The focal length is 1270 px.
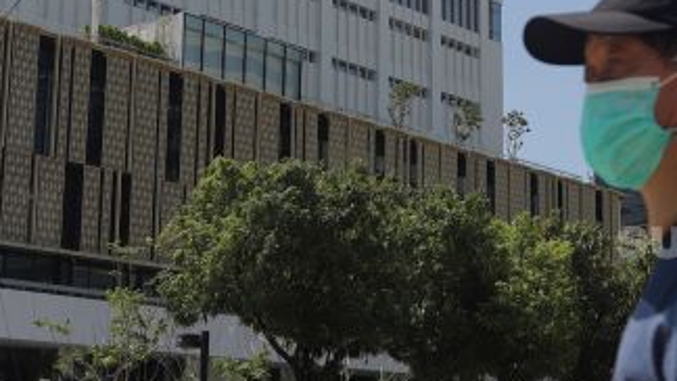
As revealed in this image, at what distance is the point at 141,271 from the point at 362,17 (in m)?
27.9

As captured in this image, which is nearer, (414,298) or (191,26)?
(414,298)

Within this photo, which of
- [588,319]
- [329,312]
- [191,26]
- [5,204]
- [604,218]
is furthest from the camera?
[604,218]

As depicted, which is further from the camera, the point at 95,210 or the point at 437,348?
the point at 95,210

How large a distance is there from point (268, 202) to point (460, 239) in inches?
182

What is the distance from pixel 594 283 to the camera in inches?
1155

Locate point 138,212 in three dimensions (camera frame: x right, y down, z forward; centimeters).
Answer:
(-729, 80, 4628)

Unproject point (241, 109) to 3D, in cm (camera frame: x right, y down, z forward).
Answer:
(-386, -319, 5066)

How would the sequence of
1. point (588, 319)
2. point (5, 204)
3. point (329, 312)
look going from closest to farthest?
1. point (329, 312)
2. point (588, 319)
3. point (5, 204)

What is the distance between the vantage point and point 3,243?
138 ft

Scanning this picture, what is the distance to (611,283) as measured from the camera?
1160 inches

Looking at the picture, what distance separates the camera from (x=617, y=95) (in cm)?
228

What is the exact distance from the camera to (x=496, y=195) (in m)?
60.7

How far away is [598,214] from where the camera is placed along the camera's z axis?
220 ft

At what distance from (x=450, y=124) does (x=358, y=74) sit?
293 inches

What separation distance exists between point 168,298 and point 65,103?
2141cm

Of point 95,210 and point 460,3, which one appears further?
point 460,3

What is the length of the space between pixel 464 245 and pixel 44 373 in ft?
70.6

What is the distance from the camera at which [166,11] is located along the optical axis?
60914mm

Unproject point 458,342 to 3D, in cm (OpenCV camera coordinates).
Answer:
(244, 308, 2597)

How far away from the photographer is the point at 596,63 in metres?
2.33

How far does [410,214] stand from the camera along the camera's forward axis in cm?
2577

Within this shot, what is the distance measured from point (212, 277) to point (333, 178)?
301 centimetres
